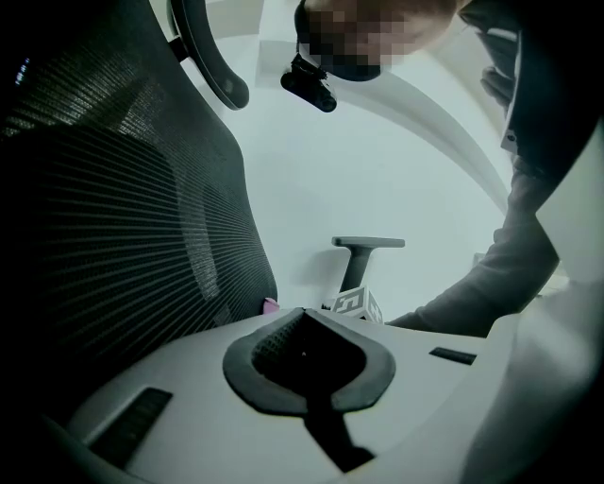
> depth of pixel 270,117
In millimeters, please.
427 millimeters
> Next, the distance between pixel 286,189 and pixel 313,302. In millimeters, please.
392 millimeters
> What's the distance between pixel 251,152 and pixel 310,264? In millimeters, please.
429 millimeters
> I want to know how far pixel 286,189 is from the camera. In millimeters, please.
446 millimeters
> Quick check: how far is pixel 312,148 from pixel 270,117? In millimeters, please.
206 millimeters
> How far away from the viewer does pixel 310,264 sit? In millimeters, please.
466 millimeters
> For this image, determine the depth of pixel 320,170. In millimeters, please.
457 millimeters
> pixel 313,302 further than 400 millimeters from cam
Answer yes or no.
Yes
